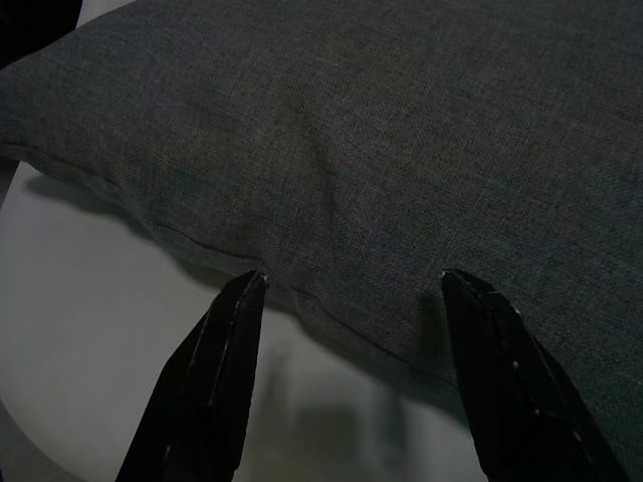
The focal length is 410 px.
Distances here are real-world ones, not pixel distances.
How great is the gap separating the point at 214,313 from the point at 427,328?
7.2cm

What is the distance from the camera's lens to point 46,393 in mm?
209

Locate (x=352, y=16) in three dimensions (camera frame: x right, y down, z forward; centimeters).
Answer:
(1.1, -8.9, 16.4)

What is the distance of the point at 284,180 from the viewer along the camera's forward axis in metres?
0.151

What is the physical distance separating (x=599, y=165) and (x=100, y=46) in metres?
0.203

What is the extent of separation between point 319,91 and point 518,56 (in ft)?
0.242

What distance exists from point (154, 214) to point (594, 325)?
16.4 cm

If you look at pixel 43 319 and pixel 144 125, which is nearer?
pixel 144 125

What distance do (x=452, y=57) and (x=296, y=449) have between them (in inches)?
7.06

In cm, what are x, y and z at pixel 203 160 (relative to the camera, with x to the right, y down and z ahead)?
(-4.6, -3.0, 15.8)

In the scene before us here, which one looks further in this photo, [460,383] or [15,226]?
[15,226]

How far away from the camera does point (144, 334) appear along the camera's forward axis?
0.207 meters

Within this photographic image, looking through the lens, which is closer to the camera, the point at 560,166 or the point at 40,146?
the point at 560,166

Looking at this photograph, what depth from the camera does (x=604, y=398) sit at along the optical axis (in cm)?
11.6

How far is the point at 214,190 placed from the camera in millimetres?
158

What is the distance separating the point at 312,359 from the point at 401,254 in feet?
0.306

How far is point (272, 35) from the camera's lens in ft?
0.549

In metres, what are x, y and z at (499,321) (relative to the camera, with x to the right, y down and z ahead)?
(0.036, 0.017, 0.084)

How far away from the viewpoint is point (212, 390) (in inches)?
2.81

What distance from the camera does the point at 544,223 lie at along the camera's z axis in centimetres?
12.6

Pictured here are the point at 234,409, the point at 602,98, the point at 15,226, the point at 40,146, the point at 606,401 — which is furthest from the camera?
the point at 15,226

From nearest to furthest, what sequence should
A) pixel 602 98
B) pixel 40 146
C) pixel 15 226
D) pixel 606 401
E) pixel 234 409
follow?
pixel 234 409, pixel 606 401, pixel 602 98, pixel 40 146, pixel 15 226

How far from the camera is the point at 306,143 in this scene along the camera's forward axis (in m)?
0.151
